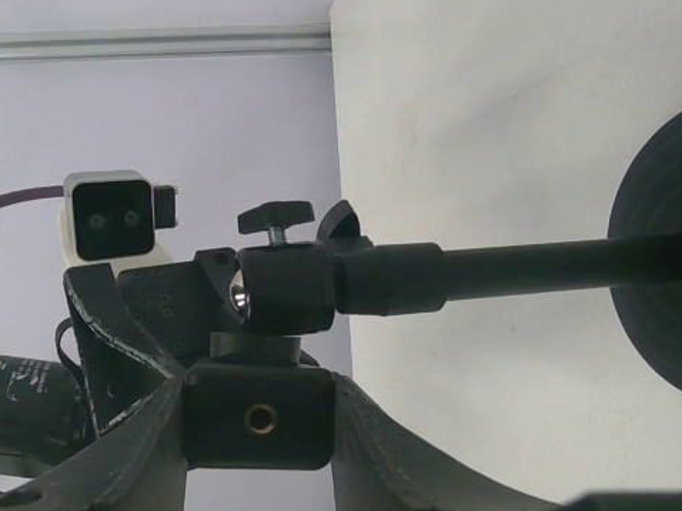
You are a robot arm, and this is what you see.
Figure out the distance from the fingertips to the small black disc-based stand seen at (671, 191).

6.6 in

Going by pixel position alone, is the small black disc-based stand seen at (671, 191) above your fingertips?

yes

